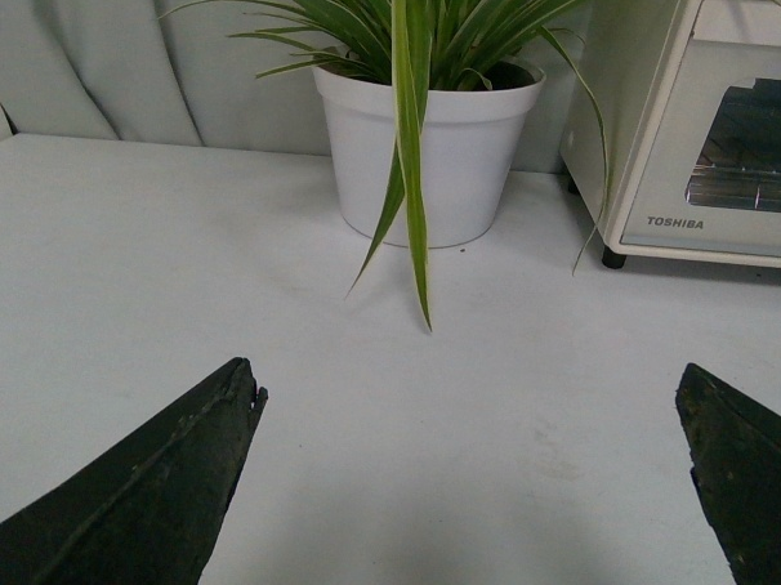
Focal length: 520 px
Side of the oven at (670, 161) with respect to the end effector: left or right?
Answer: right
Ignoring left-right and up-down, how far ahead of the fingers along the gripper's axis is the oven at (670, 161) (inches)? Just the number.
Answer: 10.1
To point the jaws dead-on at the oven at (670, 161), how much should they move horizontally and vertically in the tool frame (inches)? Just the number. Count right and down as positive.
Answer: [6.4, 1.3]
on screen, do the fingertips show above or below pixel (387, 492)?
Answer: above
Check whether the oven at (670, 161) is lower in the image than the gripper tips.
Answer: no
